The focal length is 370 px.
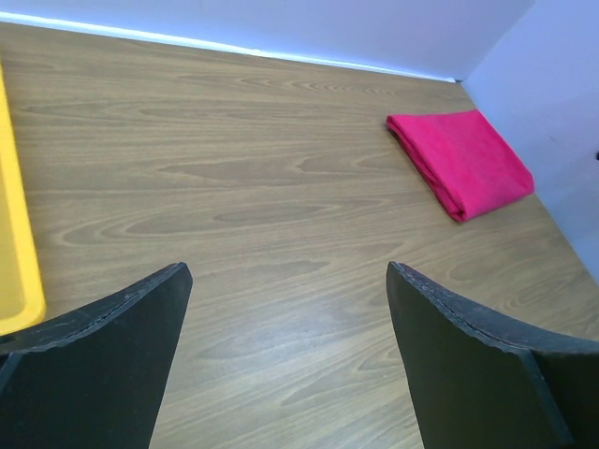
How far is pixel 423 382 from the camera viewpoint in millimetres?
108

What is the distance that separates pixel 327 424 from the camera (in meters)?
0.365

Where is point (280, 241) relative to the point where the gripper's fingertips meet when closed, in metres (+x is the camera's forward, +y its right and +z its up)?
(0.301, -0.021, 0.001)

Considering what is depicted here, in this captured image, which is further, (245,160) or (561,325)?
(561,325)

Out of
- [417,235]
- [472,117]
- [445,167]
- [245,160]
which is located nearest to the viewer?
[245,160]

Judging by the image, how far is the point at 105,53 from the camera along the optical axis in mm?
487

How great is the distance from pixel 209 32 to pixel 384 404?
1.919 feet

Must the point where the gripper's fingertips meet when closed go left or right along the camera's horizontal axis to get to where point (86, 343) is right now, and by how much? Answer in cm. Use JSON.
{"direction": "left", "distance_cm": 4.1}

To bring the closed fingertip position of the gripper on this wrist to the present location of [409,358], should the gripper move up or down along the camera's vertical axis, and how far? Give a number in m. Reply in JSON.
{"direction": "down", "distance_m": 0.027}

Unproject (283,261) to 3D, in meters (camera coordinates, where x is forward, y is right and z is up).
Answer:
(0.438, -0.023, -0.038)

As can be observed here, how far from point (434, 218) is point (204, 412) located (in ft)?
1.448

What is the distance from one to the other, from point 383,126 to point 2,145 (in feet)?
1.794

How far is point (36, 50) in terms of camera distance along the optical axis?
1.463ft

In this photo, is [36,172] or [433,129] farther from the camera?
[433,129]

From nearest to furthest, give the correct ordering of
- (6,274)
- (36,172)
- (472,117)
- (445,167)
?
(6,274), (36,172), (445,167), (472,117)

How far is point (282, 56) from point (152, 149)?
0.327m

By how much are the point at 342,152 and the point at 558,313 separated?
445 millimetres

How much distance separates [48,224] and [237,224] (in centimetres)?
19.0

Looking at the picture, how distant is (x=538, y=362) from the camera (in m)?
0.056

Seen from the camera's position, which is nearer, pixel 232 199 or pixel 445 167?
pixel 232 199

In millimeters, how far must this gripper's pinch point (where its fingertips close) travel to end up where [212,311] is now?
251

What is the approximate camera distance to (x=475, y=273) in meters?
0.566

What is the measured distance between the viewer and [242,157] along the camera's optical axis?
0.493m

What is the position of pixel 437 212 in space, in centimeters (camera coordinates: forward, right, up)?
(60.1, 22.3, 2.8)

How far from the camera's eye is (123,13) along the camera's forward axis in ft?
1.667

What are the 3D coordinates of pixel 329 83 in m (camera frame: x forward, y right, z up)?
(0.662, 0.050, 0.265)

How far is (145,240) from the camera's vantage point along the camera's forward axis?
1.255 ft
